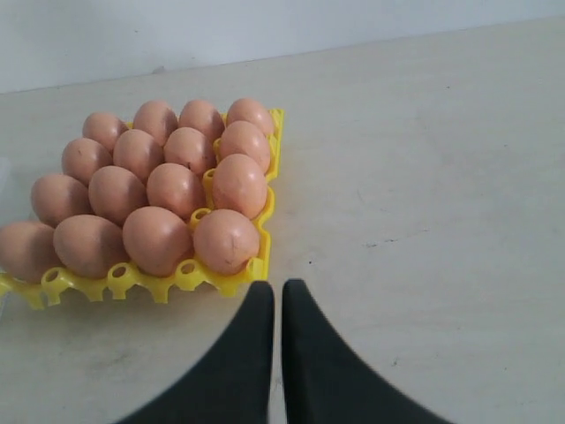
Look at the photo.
Operator: If you faced the camera, which of your ears, right or left, would be farther from the yellow tray at pixel (124, 276)?
Robot: left
Operator: If each half of the frame held a separate inventory, which half's inventory, right or left, would be missing the brown egg at pixel (157, 240)?
Robot: right
